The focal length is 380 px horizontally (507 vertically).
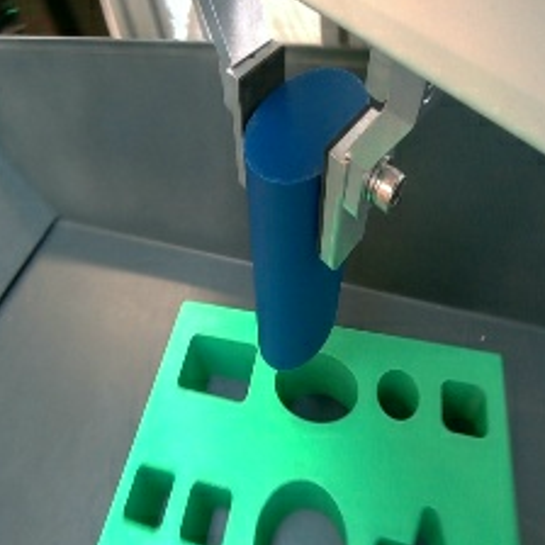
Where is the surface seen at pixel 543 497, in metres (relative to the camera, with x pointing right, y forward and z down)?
(0.181, 0.247, 0.113)

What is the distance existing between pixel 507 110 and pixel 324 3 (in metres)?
0.043

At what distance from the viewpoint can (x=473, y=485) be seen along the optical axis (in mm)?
211

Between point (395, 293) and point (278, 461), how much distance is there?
6.54 inches

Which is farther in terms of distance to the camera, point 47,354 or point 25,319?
point 25,319

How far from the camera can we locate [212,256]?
1.290 ft

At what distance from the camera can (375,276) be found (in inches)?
13.28

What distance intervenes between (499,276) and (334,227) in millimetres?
237

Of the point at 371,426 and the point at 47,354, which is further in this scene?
the point at 47,354

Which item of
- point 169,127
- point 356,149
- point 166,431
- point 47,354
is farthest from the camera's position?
point 47,354

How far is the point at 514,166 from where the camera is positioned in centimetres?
25.3

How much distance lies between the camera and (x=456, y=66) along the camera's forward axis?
2.68 inches

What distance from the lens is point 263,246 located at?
0.138m

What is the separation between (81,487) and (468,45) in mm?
334

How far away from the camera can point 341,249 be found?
0.130m

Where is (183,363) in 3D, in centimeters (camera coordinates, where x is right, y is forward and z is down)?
(-6.5, 28.0, 5.1)

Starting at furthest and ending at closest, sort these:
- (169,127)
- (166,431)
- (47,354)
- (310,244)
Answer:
(47,354) → (169,127) → (166,431) → (310,244)

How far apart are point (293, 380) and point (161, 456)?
0.099m

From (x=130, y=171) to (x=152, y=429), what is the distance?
8.17 inches

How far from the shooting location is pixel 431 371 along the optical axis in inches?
9.75

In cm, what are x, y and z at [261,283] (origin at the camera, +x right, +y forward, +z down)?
(-0.4, 15.6, 0.3)

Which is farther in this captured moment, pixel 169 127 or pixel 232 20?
pixel 169 127

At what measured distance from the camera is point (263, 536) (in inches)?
9.20
